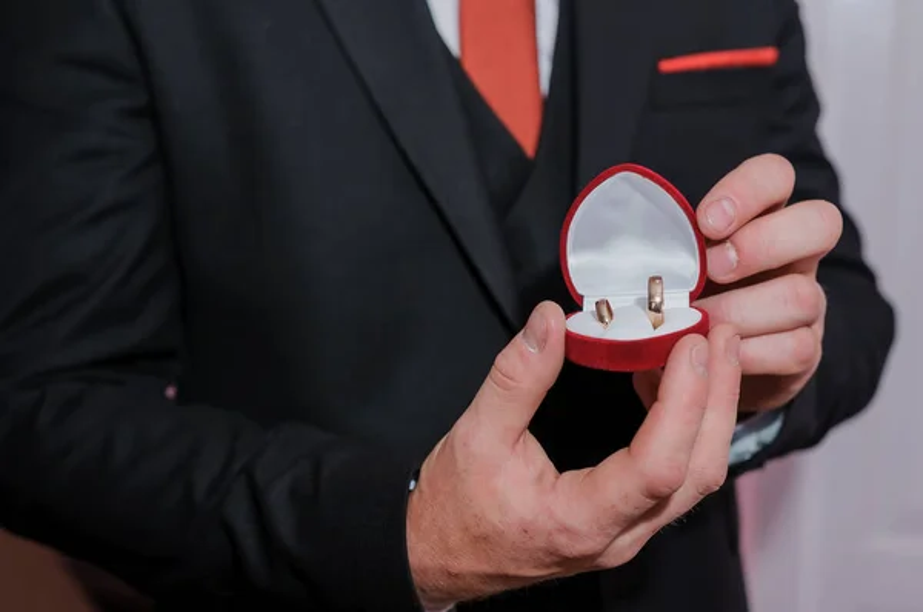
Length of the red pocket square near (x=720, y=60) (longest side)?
9.5 cm.

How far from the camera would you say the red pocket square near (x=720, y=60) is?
114.0 cm.

